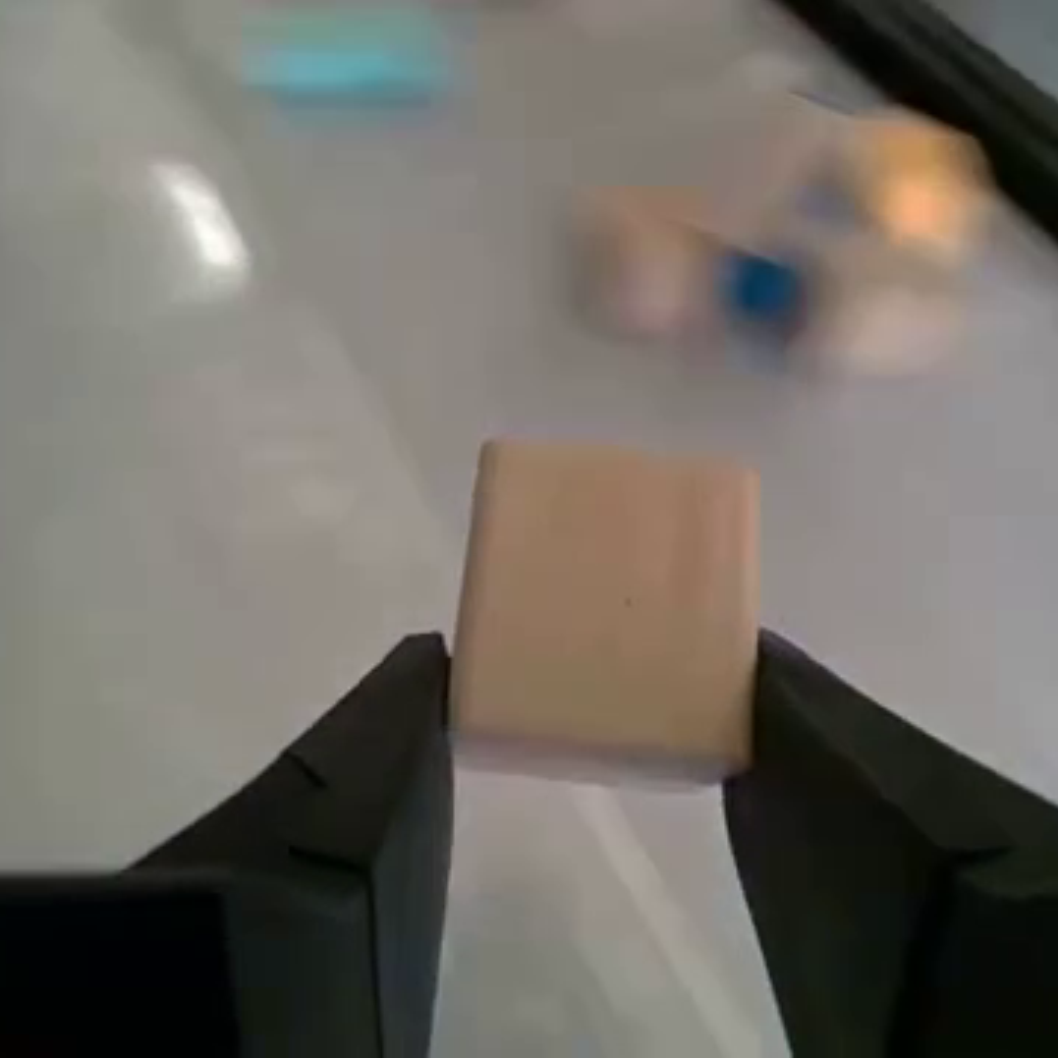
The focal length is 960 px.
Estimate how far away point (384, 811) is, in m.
0.066
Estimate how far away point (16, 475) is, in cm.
26.0
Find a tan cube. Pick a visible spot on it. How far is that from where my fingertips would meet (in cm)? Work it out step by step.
Where the fingertips would meet: pixel (567, 685), depth ~ 10.9 cm
Tan cube: pixel (605, 649), depth ~ 9.4 cm
Ahead = object depth - fingertip depth = 9.4 - 10.9 = -1.5 cm
Right of the fingertips ~ 0.2 cm
Down from the fingertips ~ -0.6 cm
Straight-line distance = sqrt(ahead**2 + right**2 + down**2) = sqrt((-1.5)**2 + 0.2**2 + (-0.6)**2) = 1.6 cm
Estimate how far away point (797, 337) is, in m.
0.290
